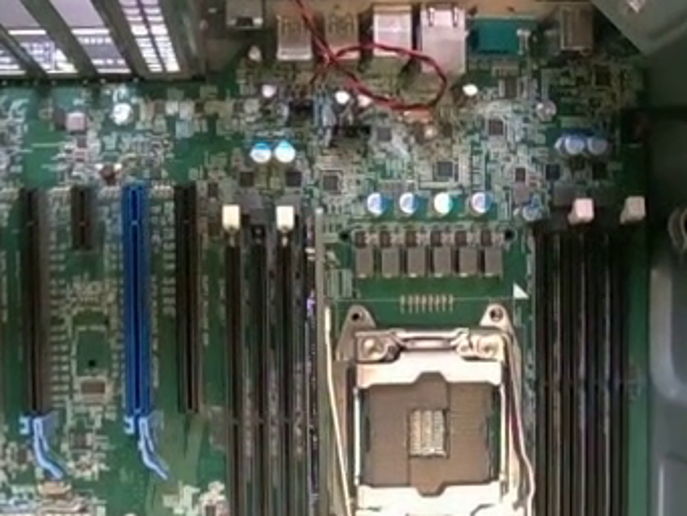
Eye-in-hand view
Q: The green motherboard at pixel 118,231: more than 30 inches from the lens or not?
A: No.
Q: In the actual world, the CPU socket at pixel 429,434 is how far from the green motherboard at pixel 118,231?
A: Just about 5.9 inches.
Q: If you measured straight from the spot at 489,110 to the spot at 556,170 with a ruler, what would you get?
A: Best guess: 1.4 inches.
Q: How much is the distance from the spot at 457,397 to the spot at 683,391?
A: approx 3.3 inches
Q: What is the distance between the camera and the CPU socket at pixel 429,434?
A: 12.7 inches, roughly.
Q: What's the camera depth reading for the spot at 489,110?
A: Around 13.2 inches.
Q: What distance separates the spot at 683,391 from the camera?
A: It's 12.5 inches away.
